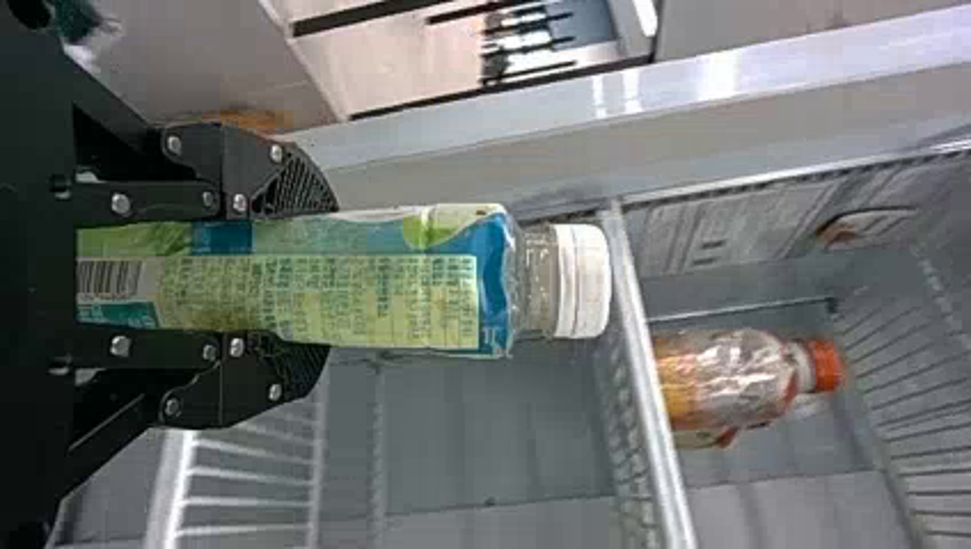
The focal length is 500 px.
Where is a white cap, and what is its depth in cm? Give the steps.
Position in the image: (580, 243)
Opposite edges: (581, 225), (581, 337)
Span in the image = 337 - 225 = 112 px
True span ≈ 3.3 cm
Distance from the camera = focal length × true span / span in the image = 500 × 3.3 / 112 = 14.7 cm
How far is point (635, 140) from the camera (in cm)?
31.3
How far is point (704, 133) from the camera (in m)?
0.312
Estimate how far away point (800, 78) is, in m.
0.283
